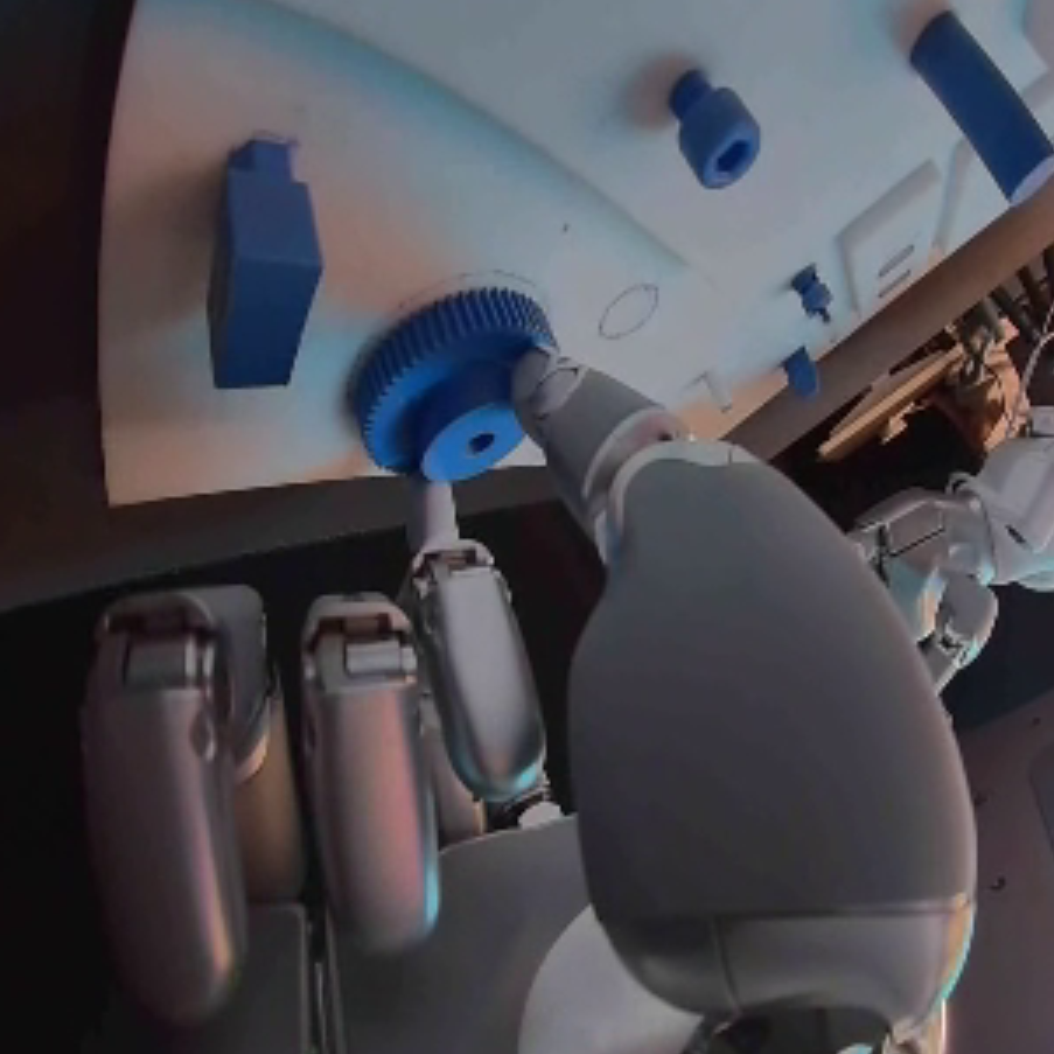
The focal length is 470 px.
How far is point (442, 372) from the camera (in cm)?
11.4
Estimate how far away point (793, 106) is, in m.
0.078
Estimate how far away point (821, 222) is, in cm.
15.1
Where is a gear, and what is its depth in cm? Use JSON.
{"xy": [456, 386], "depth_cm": 12.0}
